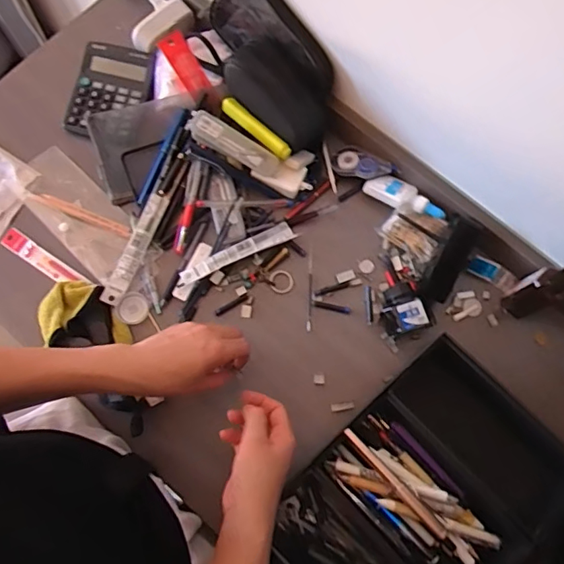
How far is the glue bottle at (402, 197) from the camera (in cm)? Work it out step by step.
Endpoints: (366, 181), (445, 218)
Real size ≈ 11.5 cm
Apparent size = √((445 - 366)² + (218 - 181)²) = 87 px
Focal length ≈ 520 px
Depth = focal length × real size / apparent size = 520 × 11.5 / 87 = 68.7 cm
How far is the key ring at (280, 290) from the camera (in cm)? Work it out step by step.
Endpoints: (269, 281), (293, 281)
Real size ≈ 3.2 cm
Apparent size = 293 - 269 = 24 px
Depth = focal length × real size / apparent size = 520 × 3.2 / 24 = 69.3 cm
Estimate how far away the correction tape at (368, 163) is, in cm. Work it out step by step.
Endpoints: (331, 159), (397, 170)
Real size ≈ 8.9 cm
Apparent size = √((397 - 331)² + (170 - 159)²) = 67 px
Depth = focal length × real size / apparent size = 520 × 8.9 / 67 = 69.1 cm
